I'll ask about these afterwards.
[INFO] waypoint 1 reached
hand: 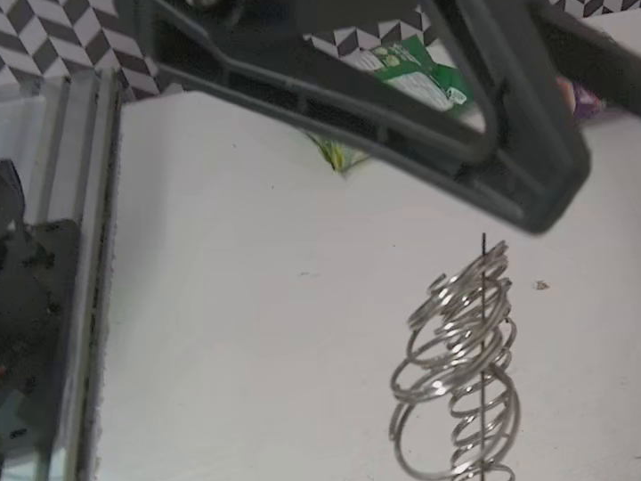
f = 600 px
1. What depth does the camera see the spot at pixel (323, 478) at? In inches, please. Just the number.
14.4
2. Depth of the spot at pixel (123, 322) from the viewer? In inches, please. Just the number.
18.8
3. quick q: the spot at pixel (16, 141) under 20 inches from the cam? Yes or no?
no
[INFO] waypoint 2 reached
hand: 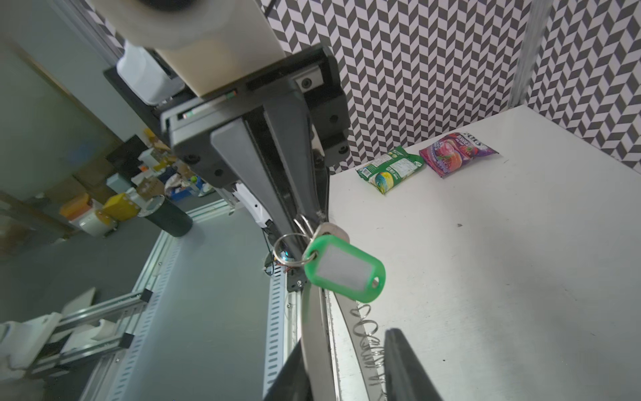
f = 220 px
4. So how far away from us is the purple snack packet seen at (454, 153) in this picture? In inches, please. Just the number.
23.7
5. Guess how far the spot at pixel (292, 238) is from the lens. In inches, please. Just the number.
4.1
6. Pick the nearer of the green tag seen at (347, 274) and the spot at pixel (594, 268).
green tag seen at (347, 274)
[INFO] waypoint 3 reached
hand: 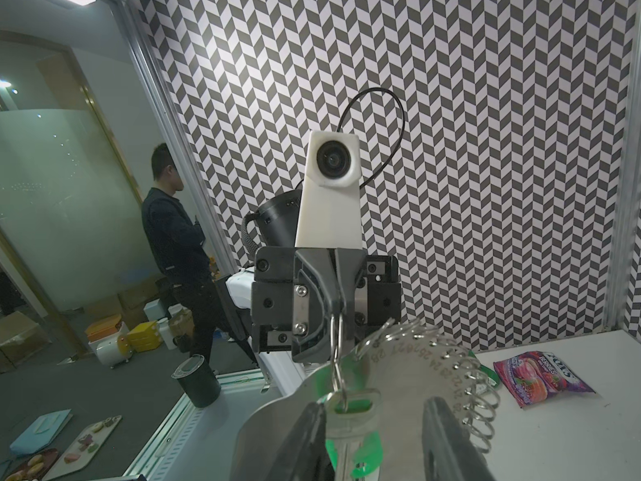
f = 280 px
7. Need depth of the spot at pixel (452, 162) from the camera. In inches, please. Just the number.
22.4
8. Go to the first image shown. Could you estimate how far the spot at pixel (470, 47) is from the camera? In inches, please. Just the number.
3.6
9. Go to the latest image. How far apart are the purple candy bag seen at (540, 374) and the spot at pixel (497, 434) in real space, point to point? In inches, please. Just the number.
6.8
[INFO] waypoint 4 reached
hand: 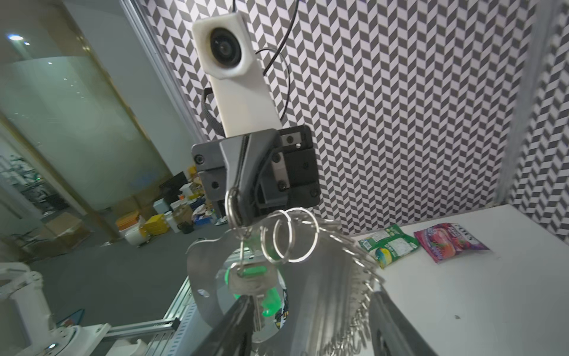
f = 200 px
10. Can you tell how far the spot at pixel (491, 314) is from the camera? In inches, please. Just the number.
18.5
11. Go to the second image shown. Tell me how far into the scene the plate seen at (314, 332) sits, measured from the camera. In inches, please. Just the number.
2.8
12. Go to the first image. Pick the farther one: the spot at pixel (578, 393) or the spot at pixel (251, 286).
spot at pixel (251, 286)
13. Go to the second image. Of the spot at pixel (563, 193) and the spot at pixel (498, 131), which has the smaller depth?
spot at pixel (563, 193)
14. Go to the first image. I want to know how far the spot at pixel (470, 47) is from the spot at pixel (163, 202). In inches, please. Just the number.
19.2
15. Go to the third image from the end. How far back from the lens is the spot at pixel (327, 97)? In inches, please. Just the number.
5.3
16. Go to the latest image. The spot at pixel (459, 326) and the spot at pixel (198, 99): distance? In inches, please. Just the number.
33.7
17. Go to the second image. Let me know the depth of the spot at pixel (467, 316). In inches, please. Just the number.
15.2
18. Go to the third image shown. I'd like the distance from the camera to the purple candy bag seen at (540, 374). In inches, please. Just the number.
21.4
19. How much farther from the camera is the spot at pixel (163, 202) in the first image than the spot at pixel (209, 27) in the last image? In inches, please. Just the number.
16.9
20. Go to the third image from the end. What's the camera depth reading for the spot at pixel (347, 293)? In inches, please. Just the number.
3.7
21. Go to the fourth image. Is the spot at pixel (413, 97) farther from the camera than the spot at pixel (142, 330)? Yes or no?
no
